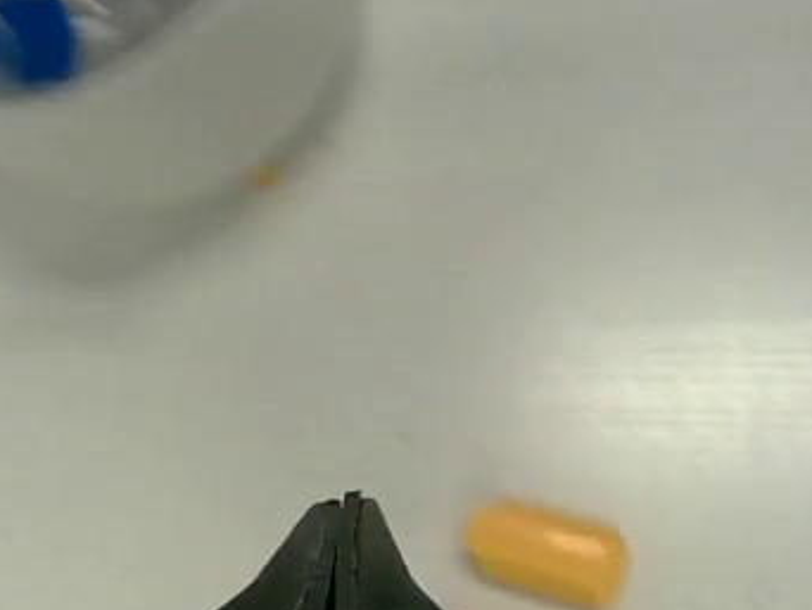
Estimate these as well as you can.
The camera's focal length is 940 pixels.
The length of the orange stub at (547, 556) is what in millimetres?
Somewhere around 48 mm.
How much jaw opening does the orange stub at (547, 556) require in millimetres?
About 26 mm across.
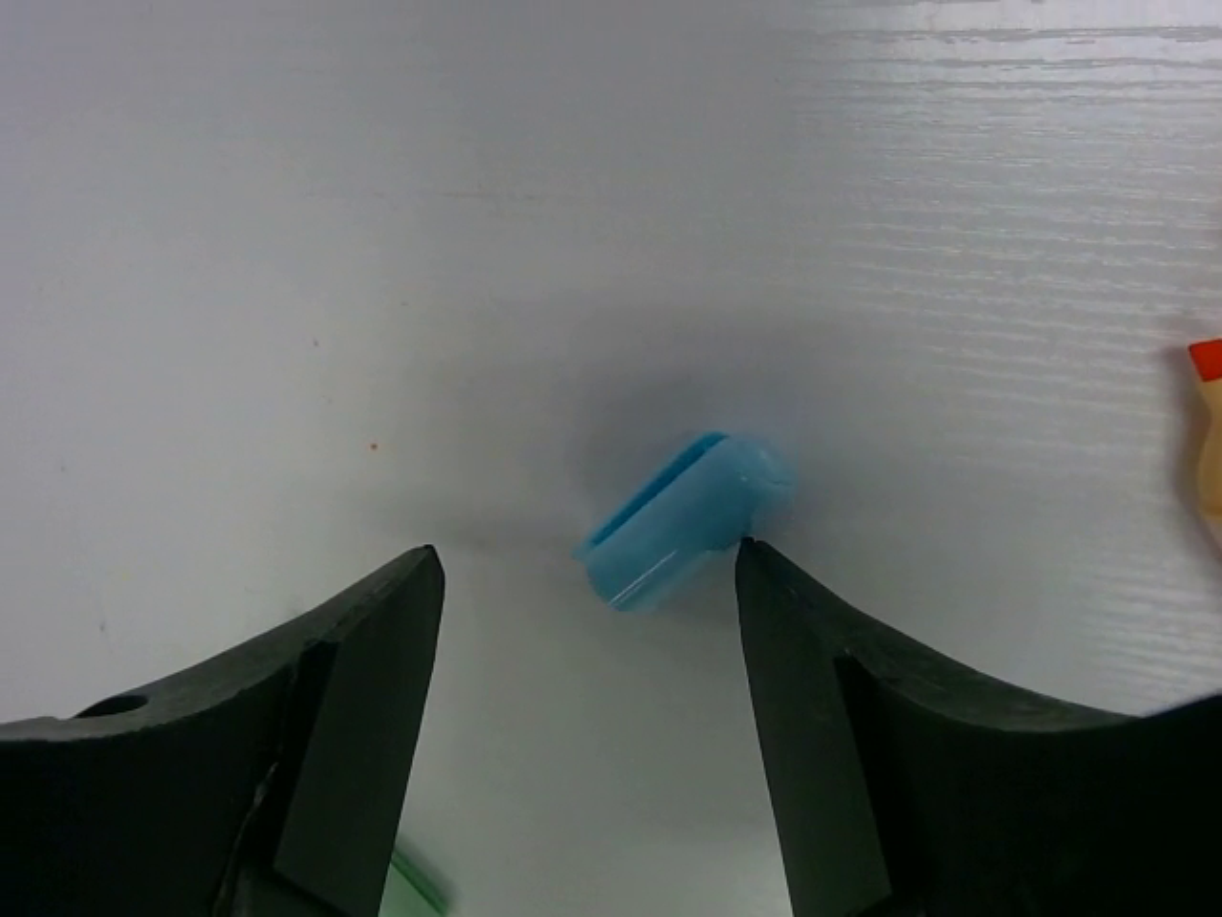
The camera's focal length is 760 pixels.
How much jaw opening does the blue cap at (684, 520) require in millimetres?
About 20 mm across.
